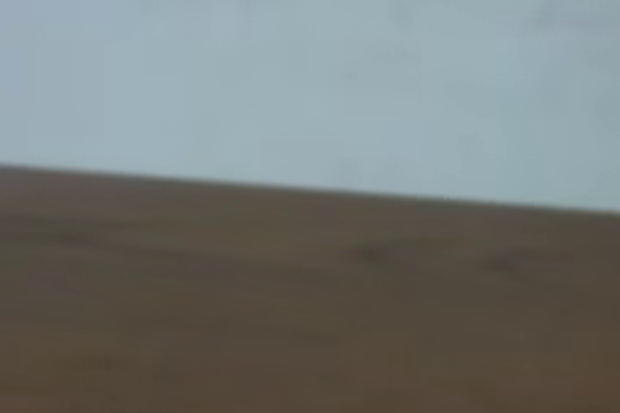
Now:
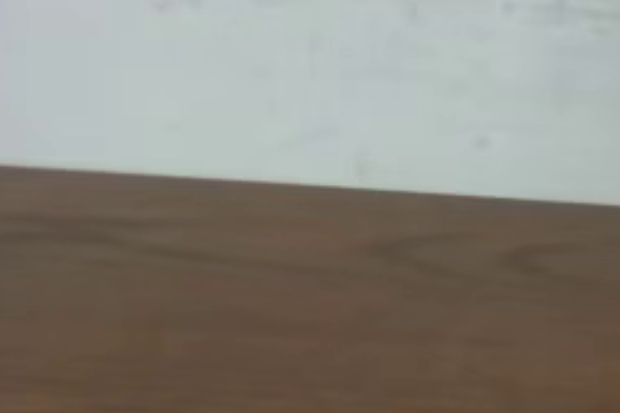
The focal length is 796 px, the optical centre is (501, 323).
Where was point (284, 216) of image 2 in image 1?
[272, 218]
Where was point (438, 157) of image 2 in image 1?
[427, 161]
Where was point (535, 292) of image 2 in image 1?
[523, 297]
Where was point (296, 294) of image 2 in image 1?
[283, 297]
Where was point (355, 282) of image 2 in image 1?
[342, 285]
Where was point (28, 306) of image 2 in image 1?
[12, 306]
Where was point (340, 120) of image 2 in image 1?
[330, 123]
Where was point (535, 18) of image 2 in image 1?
[526, 24]
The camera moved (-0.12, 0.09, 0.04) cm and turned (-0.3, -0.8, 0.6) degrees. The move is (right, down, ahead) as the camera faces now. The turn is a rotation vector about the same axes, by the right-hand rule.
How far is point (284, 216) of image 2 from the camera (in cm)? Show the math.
Same point in image 1: (272, 218)
Lens distortion: small
Corrected for the turn = (272, 218) rotated by (0.3, 0.8, -0.6) degrees = (283, 217)
Parallax in x = 283 - 284 = -1 px, too small to triangulate
Depth by eye ~ 55.7 cm
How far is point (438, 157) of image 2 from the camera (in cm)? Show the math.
Same point in image 1: (427, 161)
Lens distortion: small
Corrected for the turn = (427, 161) rotated by (0.3, 0.8, -0.6) degrees = (436, 158)
Parallax in x = 436 - 438 = -2 px, too small to triangulate
Depth by eye ~ 60.5 cm
